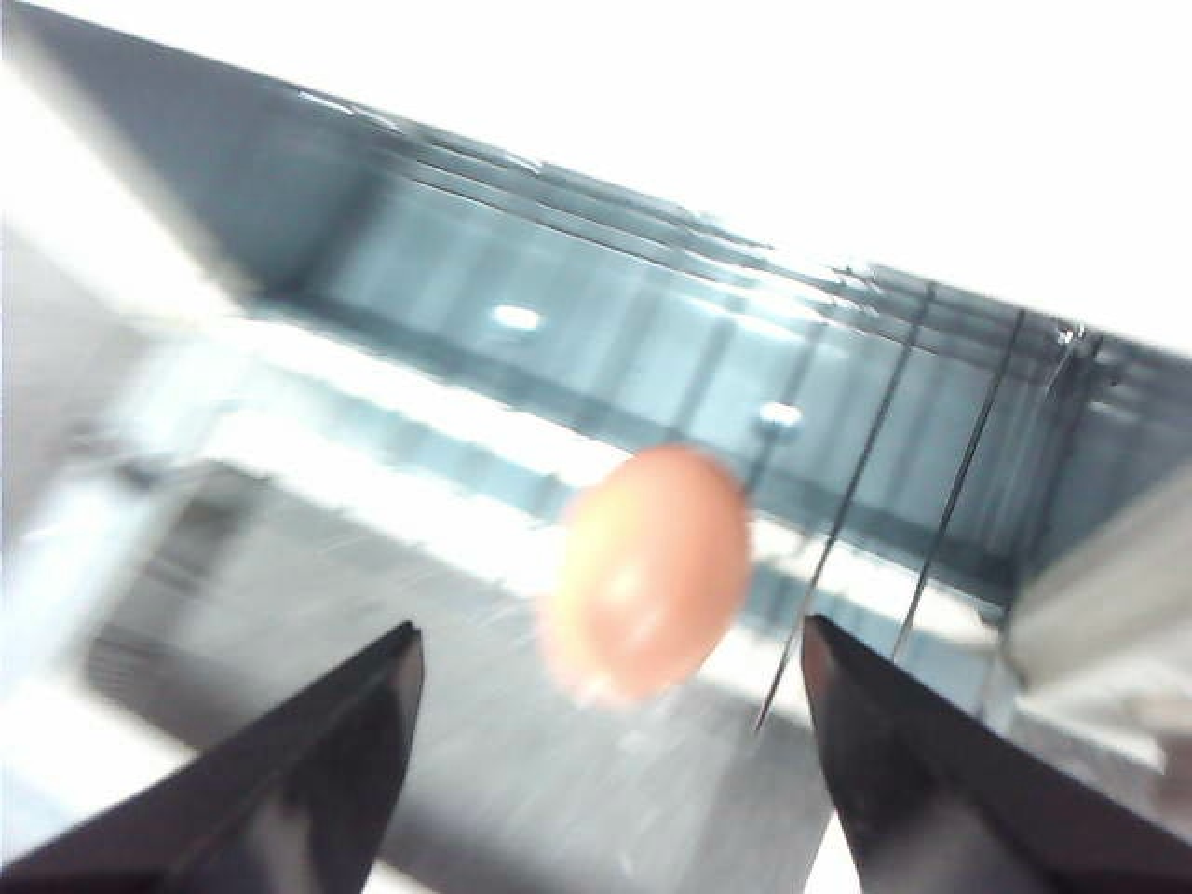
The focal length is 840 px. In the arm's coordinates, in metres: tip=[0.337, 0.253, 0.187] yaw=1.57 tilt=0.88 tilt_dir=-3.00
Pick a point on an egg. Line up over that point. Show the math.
Egg: pixel (684, 595)
Spot straight below the gripper: (698, 781)
Offset right in the picture ≈ 0.004 m
Offset up in the picture ≈ 0.031 m
Picture right, in the arm's axes = (cos(yaw), sin(yaw)) = (cos(1.57), sin(1.57)) = (0.001, 1.000)
Picture up, in the arm's axes = (-sin(yaw), cos(yaw)) = (-1.000, 0.001)
Move = offset right · picture right + offset up · picture up = 0.004 · (0.001, 1.000) + 0.031 · (-1.000, 0.001) = (-0.031, 0.004) m
Target = tip + move = (0.337, 0.253) + (-0.031, 0.004) = (0.306, 0.257) m
Length of the move = √((-0.031)² + 0.004²) = 0.031 m
Lined up already (within 0.02 m)? 0.031 ≥ 0.02, so no
